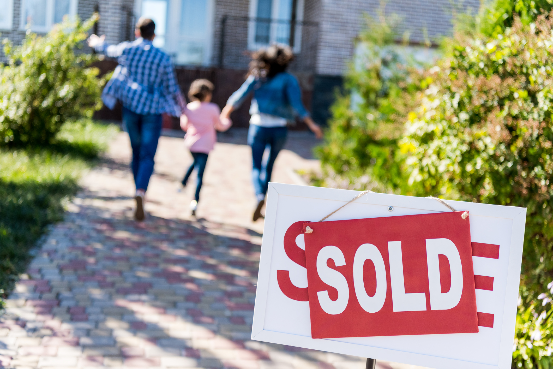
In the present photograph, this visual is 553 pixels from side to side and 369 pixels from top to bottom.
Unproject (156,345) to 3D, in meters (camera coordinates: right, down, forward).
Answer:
(-0.71, 0.94, 6.24)

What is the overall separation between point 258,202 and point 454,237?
7.77 meters

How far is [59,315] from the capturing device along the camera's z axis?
6.73 meters

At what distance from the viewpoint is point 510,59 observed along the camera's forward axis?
6605 mm

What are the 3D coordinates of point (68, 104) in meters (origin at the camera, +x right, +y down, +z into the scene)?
(-3.30, -1.27, 16.84)

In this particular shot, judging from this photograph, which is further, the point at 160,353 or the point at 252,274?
the point at 252,274

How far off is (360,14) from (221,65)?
4169mm

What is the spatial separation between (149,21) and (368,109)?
5.04 m

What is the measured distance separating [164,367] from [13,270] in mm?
2482

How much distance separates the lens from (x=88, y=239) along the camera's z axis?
9.81 metres

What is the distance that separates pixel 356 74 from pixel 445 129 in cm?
774

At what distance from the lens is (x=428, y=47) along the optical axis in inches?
518

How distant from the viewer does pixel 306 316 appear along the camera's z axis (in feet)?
12.5

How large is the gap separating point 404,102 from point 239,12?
21693 millimetres

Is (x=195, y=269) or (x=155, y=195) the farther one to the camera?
(x=155, y=195)

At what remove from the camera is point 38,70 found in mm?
15734

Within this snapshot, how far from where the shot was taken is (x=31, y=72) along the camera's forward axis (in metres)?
15.4

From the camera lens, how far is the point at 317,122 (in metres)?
30.7

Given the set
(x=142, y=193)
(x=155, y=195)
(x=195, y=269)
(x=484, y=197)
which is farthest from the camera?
(x=155, y=195)

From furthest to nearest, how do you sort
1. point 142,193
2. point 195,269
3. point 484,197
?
point 142,193 > point 195,269 > point 484,197

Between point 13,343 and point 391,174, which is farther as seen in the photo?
point 391,174

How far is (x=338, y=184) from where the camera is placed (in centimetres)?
1450

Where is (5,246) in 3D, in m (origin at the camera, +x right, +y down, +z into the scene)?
(-2.14, 0.49, 8.35)
